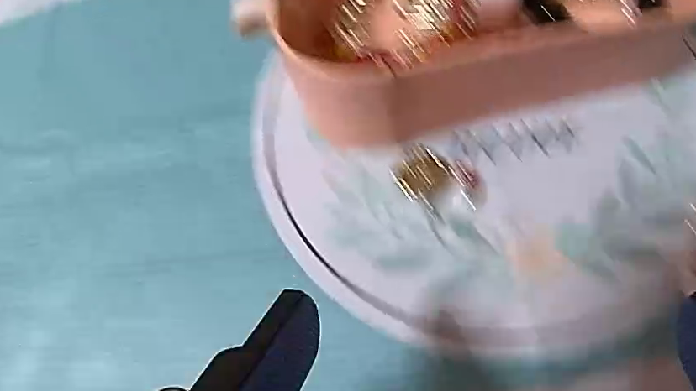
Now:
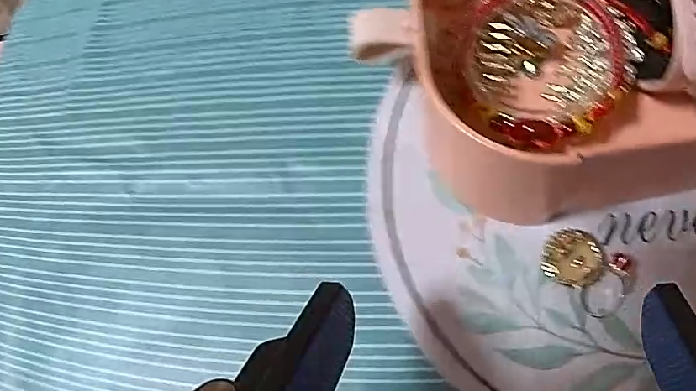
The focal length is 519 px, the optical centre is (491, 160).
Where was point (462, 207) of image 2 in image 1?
[328, 143]
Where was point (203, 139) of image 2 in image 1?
[127, 120]
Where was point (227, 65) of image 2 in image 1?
[146, 60]
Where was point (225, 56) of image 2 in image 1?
[144, 54]
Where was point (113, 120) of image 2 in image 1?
[57, 117]
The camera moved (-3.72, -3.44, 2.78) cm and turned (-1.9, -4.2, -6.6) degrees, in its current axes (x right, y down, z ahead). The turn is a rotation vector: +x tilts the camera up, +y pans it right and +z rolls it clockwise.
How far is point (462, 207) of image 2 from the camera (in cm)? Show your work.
Match in image 1: (328, 143)
Lens distortion: small
With the camera's turn undone = (328, 143) rotated by (1.9, 4.2, 6.6) degrees = (372, 110)
Shift in y = 110 - 207 = -97 px
Pixels from centre = 110 - 160 = -50 px
Depth = (focal length × move down - pixels from centre × move ahead) / shift = (519 × (-3.44) - (-50) × 2.78) / (-97) = (-1785.36 - (-139)) / (-97) = -1646.36 / (-97) = 17.0 cm
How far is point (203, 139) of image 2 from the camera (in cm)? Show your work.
Match in image 1: (127, 120)
Lens distortion: too large to triangulate
Depth by eye ≈ 17.3 cm
